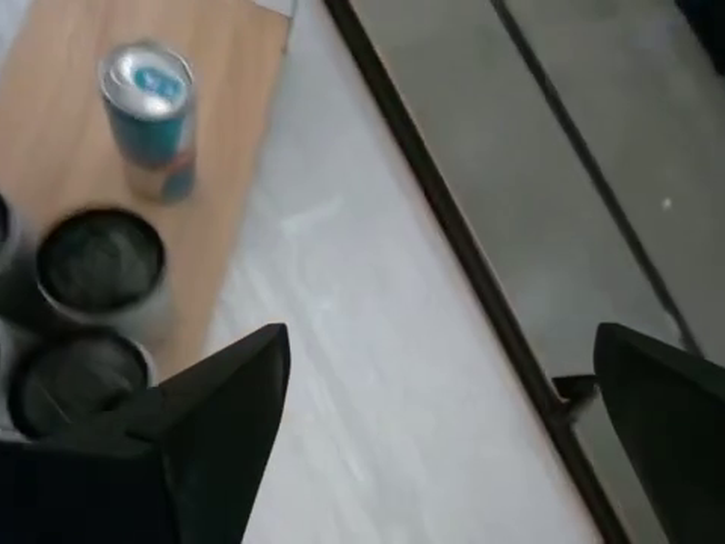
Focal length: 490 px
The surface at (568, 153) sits 1.77 meters from the camera.
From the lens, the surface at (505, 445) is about 0.49 meters away.
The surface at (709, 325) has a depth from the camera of 1.74 meters.
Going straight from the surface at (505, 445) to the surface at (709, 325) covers 1.71 meters.
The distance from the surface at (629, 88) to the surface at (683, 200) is 0.52 meters.
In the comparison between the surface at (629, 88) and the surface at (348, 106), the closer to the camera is the surface at (348, 106).
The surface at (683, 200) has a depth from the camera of 1.89 meters.
